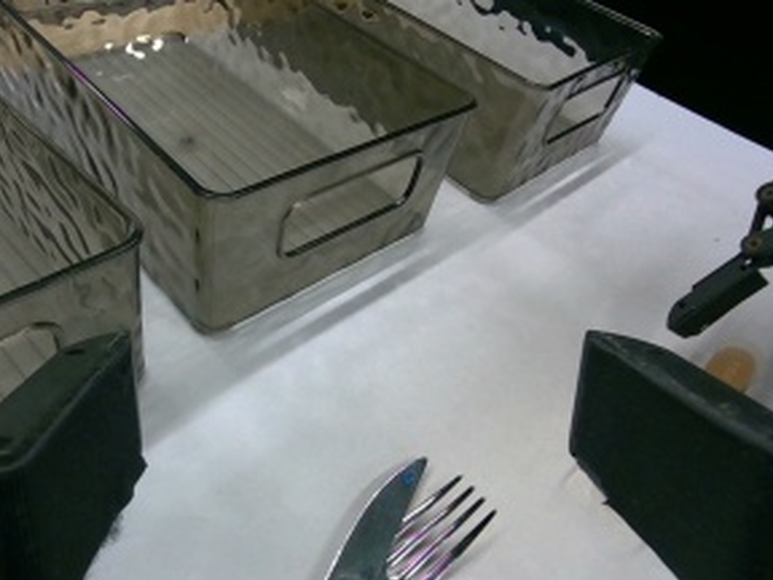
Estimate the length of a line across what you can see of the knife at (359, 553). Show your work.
Physical size: about 1.5 cm
Edges: (343, 544), (383, 567)
Apparent size = sqrt((383 - 343)^2 + (567 - 544)^2) = 46 px
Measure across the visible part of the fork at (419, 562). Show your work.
Physical size: about 1.9 cm
Edges: (395, 542), (438, 578)
Apparent size = sqrt((438 - 395)^2 + (578 - 542)^2) = 56 px
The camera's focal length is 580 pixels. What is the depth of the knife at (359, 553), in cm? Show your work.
Depth = focal length * physical size / apparent size = 580 * 1.5 / 46 = 18.9 cm
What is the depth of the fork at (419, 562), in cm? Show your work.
Depth = focal length * physical size / apparent size = 580 * 1.9 / 56 = 19.7 cm
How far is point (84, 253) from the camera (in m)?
0.225
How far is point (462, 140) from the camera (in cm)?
34.3
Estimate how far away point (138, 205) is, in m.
0.244
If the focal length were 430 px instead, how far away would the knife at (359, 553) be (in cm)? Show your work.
Depth = focal length * physical size / apparent size = 430 * 1.5 / 46 = 14.0 cm
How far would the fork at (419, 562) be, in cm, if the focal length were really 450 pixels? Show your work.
Depth = focal length * physical size / apparent size = 450 * 1.9 / 56 = 15.3 cm
